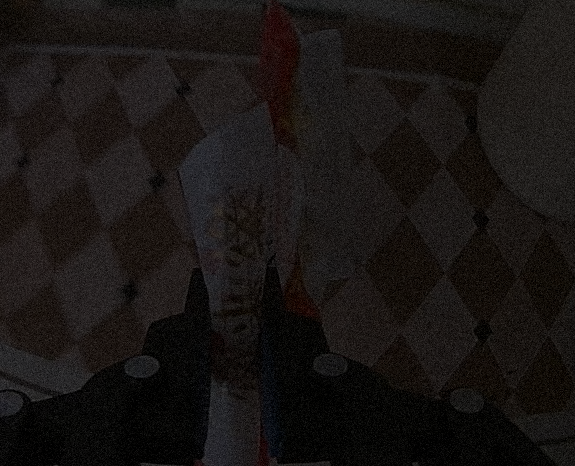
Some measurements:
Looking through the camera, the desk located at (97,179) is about 0.384 meters away.
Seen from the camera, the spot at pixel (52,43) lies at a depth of 0.434 meters.
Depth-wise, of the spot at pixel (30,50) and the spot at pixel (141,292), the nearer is the spot at pixel (141,292).
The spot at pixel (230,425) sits 0.111 meters from the camera.
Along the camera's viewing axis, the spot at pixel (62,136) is 0.398 meters out.
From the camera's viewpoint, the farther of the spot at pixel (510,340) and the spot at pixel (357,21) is the spot at pixel (357,21).
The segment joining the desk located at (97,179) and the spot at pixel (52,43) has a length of 0.205 meters.
